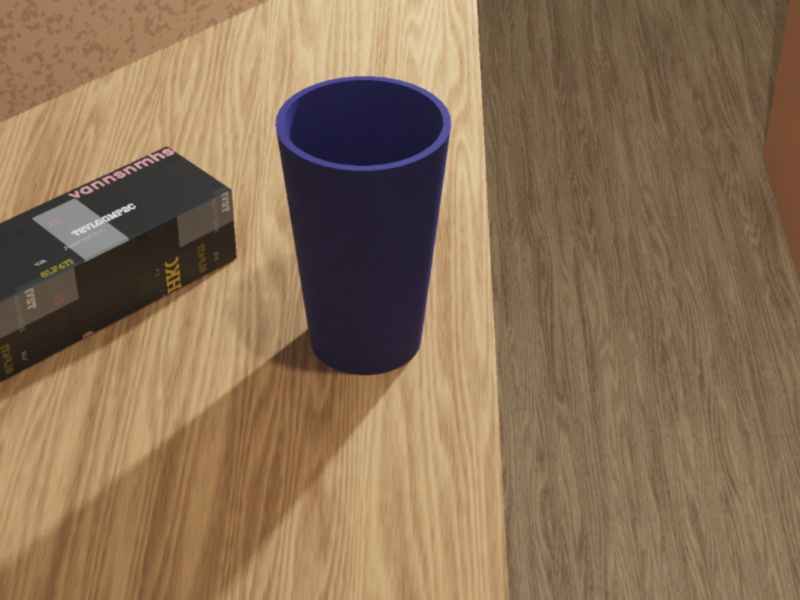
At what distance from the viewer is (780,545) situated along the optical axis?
6.024 feet

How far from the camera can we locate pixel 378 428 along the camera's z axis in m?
0.621

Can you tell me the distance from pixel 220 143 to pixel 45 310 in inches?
6.60

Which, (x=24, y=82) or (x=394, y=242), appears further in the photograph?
(x=24, y=82)

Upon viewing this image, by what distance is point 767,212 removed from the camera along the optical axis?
234.5 cm

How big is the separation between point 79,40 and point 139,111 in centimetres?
4.7

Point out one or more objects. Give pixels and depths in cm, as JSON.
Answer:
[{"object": "cup", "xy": [364, 214], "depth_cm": 58.6}]

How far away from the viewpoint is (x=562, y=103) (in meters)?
2.576

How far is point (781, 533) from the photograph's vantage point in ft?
6.072

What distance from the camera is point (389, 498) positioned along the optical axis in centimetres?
59.1

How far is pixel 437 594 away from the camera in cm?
55.6

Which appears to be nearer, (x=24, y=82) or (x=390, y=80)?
(x=390, y=80)

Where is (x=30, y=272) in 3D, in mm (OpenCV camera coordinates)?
(-145, -11, 634)

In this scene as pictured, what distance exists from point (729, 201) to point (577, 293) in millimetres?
325

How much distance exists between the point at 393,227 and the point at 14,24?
272 millimetres

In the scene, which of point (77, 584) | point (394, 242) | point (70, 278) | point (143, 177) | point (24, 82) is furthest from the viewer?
point (24, 82)

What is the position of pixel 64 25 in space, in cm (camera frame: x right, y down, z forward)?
(-16.4, -13.4, 79.1)

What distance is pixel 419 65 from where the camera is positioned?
2.736ft
